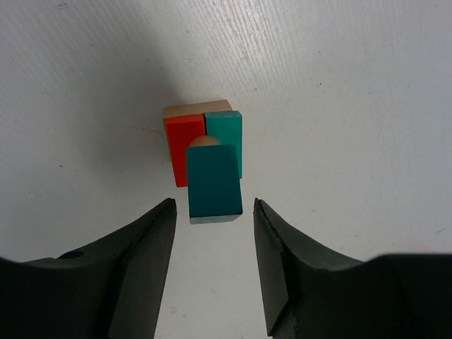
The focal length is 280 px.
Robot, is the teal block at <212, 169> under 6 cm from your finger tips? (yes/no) yes
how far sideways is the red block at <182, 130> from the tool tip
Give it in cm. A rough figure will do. 2 cm to the left
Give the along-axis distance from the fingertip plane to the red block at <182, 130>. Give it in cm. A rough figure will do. 6 cm
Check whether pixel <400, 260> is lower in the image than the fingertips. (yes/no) yes
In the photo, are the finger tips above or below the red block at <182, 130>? below
